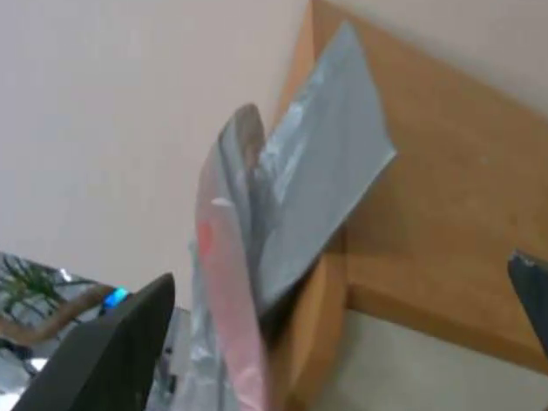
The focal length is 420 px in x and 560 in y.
| Euclidean distance the surface at (256, 310) to the surface at (295, 17) | 0.34 m |
| the surface at (114, 367) depth from viewpoint | 0.09 m |
| depth at the surface at (288, 262) | 0.23 m |
| the surface at (239, 194) to the surface at (288, 262) dist | 0.07 m |
| true distance the surface at (127, 268) to the surface at (137, 187) | 0.12 m |
| the surface at (137, 187) camera range | 0.60 m |
| the surface at (127, 268) camera range | 0.67 m |
